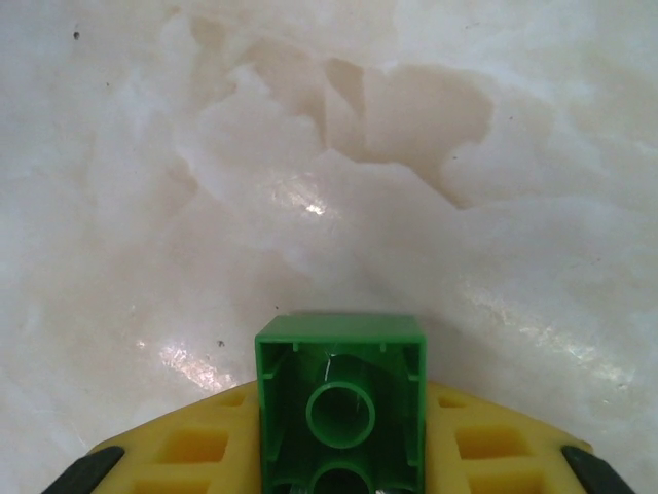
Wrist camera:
distance from camera to the green brick at (x=339, y=366)? No need to be exact. -> 0.08 m
Which is further off, point (x=536, y=434) or point (x=316, y=61)? -> point (x=316, y=61)
Give the depth of point (x=259, y=102) relative to the camera. No need to be exact. -> 0.10 m
